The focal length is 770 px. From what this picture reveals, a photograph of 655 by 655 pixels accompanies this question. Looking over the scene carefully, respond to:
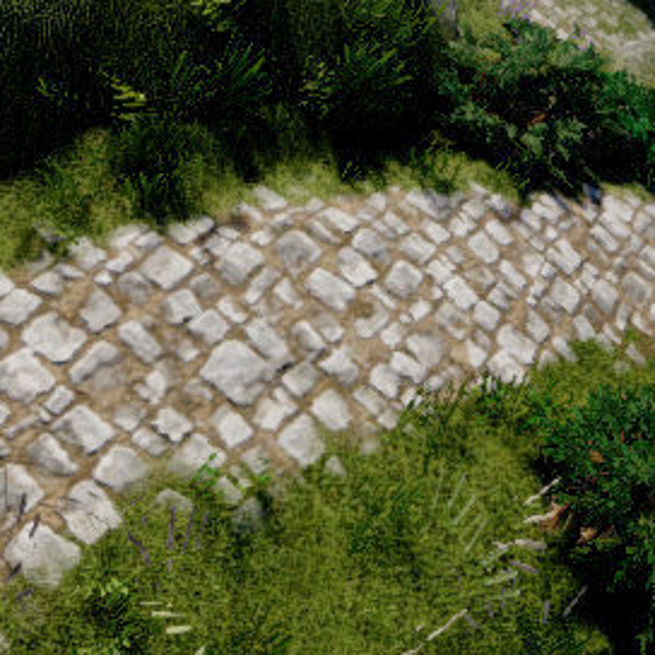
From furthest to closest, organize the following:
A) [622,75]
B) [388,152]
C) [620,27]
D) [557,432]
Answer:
[620,27] > [622,75] > [388,152] > [557,432]

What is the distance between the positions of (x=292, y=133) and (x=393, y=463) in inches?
139

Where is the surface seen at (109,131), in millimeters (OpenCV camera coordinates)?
(-1939, -1835, 7307)

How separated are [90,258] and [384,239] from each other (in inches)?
99.1

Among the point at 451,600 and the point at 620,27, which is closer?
the point at 451,600

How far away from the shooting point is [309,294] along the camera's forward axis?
694 centimetres

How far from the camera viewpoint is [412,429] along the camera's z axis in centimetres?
659

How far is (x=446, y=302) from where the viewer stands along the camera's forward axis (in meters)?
7.30

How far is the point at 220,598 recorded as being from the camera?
5814mm

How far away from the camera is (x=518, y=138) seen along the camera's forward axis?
30.6ft

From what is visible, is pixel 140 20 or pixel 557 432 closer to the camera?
pixel 557 432

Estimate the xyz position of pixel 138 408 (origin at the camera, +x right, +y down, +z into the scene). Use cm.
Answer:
(-132, 52, 629)

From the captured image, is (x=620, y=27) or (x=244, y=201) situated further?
(x=620, y=27)

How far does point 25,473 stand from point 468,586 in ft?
10.5

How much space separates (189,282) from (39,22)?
8.77 ft

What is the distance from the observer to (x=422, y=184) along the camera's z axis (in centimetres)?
798

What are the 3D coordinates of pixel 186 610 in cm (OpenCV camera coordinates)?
(-83, 175, 576)

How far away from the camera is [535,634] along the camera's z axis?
5916 mm

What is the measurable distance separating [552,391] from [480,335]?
2.85ft

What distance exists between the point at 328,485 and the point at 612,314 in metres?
3.73

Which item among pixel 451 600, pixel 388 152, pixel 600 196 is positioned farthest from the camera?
pixel 600 196

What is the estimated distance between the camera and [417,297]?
7.22 meters

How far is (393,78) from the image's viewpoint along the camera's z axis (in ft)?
28.3
